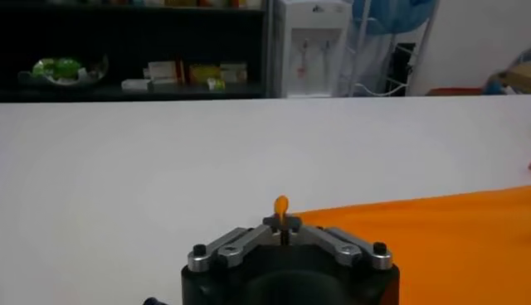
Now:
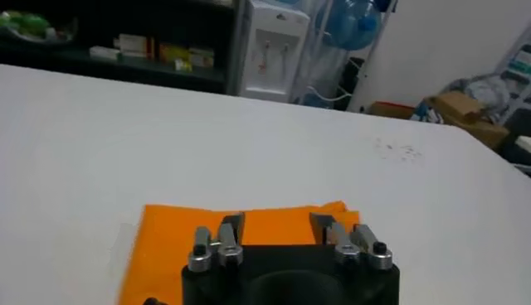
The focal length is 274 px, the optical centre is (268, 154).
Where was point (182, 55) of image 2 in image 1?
[213, 74]
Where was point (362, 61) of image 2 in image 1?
[413, 45]
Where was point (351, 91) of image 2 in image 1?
[404, 81]
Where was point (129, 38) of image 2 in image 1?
[158, 65]
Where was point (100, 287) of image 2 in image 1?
out of view
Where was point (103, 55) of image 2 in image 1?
[134, 87]
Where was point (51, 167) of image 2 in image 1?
[40, 256]
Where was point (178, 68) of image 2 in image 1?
[211, 87]
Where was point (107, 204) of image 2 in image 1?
out of view
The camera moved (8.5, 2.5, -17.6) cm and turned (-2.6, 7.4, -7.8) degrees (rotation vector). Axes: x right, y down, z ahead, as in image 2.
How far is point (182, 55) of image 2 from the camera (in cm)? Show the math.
In image 1: (213, 74)
Lens distortion: small
With the camera's turn undone = (213, 74) rotated by (2.6, -7.4, 7.8) degrees = (187, 48)
Parallax in y = 48 - 55 = -7 px, too small to triangulate
Estimated depth: about 159.9 cm
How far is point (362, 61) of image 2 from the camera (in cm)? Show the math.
In image 1: (413, 45)
Lens distortion: small
With the camera's turn undone = (413, 45) rotated by (2.6, -7.4, 7.8) degrees = (386, 55)
Parallax in x = 386 - 362 = 24 px
Pixels from centre = 386 - 268 = 118 px
Depth = (focal length * move right - pixels from centre * move ahead) / parallax = (274 * 8.5 - 118 * (-17.6)) / 24 = (2329 - (-2076.8)) / 24 = 4405.8 / 24 = 183.6 cm
